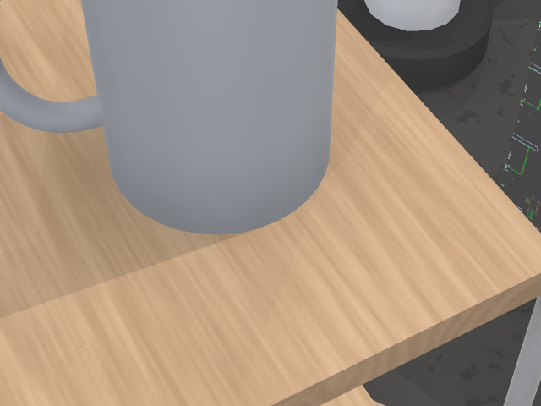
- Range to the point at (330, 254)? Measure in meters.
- 0.353 m
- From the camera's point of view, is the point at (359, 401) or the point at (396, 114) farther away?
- the point at (359, 401)
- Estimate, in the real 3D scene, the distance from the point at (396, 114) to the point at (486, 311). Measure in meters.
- 0.082 m
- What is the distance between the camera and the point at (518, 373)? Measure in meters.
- 0.399 m
